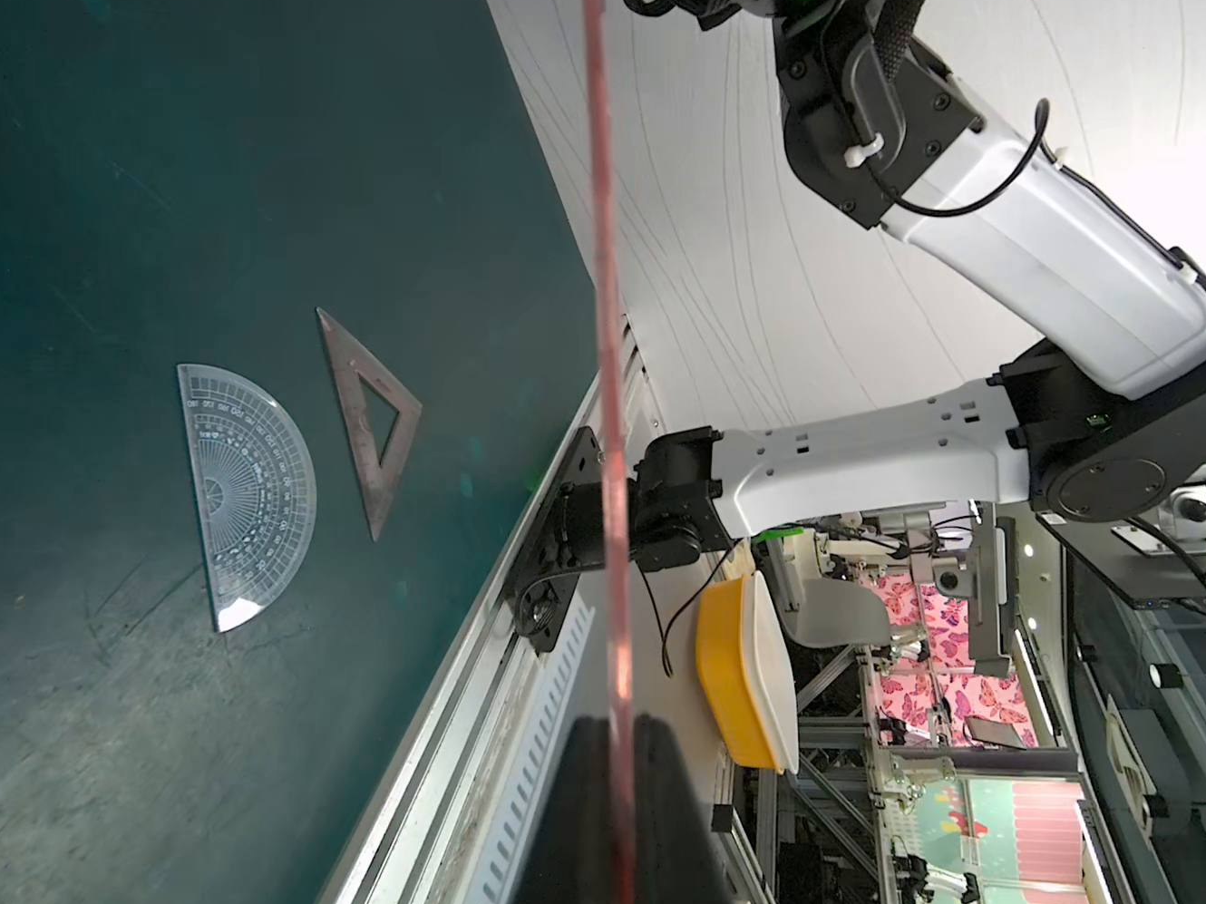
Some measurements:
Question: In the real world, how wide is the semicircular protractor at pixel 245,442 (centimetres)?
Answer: about 5 centimetres

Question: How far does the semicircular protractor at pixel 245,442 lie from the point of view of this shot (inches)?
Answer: about 11 inches

